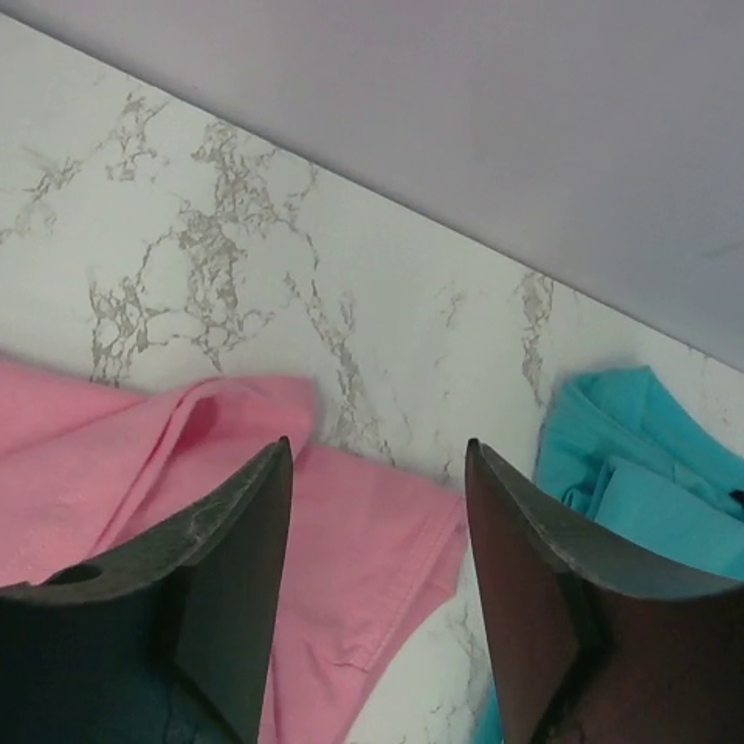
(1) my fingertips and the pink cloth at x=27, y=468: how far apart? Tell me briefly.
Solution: Distance from the fingertips to the pink cloth: 6.3in.
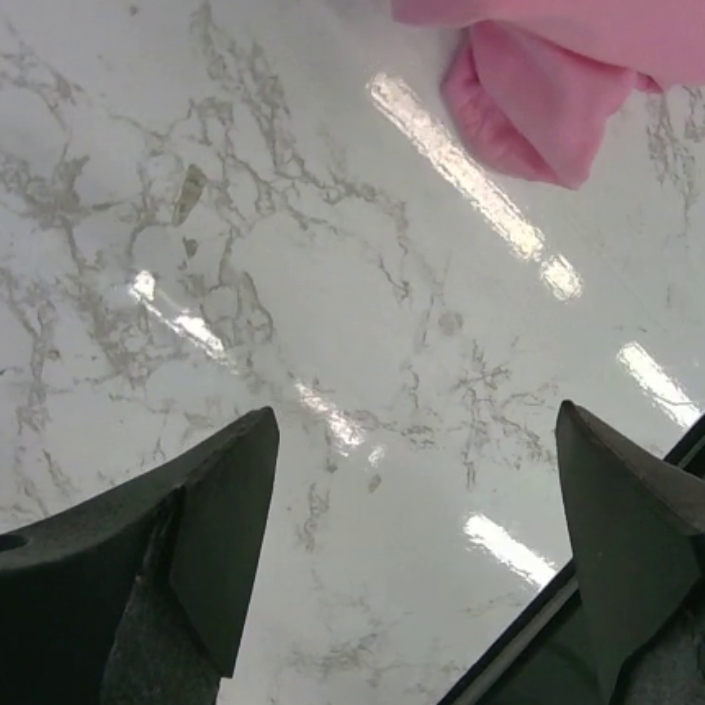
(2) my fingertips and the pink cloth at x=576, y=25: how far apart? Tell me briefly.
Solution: Distance from the fingertips to the pink cloth: 6.3in.
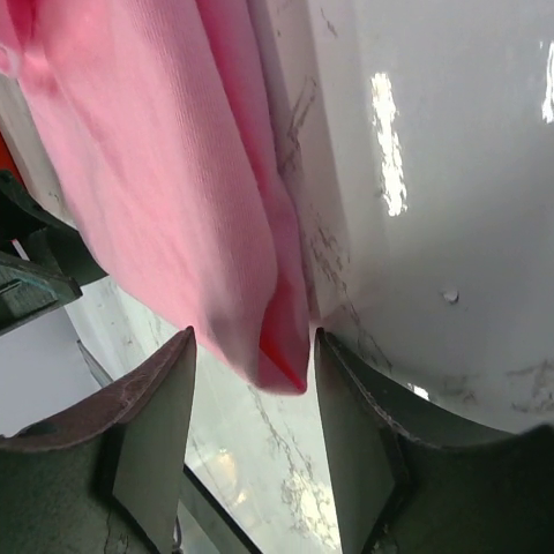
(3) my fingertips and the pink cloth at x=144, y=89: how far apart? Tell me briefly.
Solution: Distance from the fingertips to the pink cloth: 3.2in.
